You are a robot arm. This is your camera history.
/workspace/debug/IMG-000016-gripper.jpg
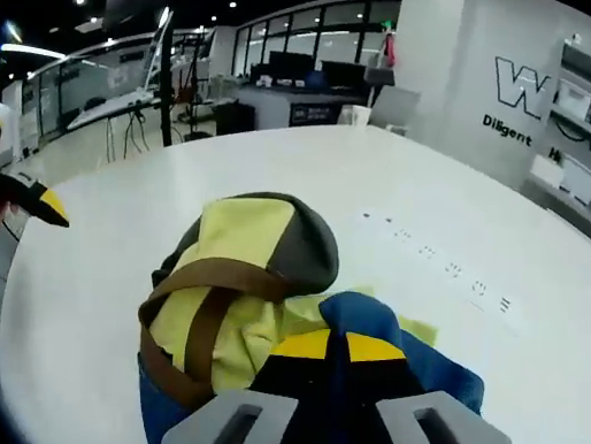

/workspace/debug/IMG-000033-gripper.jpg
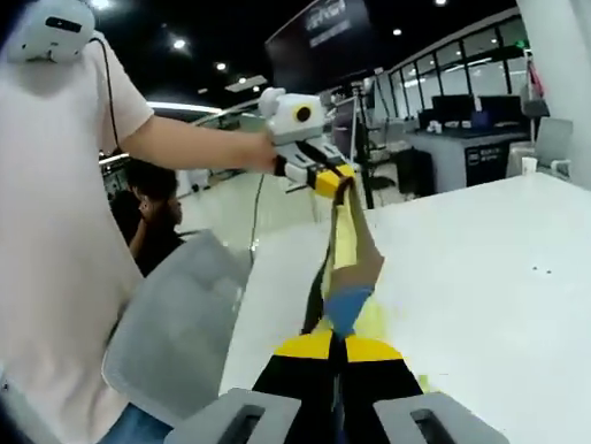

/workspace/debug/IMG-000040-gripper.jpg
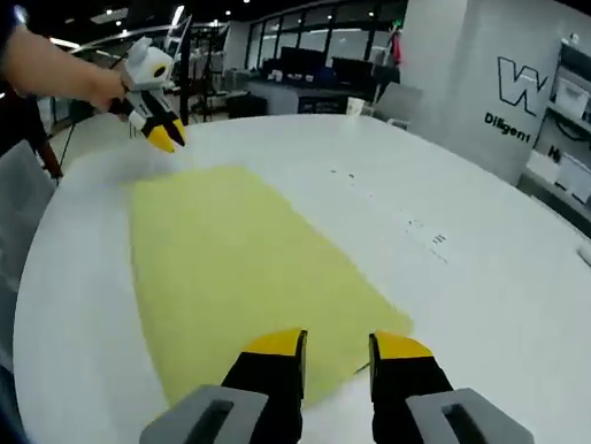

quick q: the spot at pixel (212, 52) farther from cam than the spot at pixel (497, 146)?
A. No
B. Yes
B. Yes

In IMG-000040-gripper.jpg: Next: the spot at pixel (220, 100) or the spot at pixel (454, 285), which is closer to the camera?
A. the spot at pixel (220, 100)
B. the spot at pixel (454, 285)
B. the spot at pixel (454, 285)

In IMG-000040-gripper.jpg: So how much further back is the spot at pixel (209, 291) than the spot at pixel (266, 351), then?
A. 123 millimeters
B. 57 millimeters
A. 123 millimeters

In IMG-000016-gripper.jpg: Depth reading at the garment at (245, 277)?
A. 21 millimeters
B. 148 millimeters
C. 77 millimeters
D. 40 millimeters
B. 148 millimeters

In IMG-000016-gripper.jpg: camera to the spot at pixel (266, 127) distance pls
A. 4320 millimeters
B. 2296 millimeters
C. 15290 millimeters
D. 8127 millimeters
B. 2296 millimeters

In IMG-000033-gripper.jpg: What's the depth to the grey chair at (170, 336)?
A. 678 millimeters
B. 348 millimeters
B. 348 millimeters

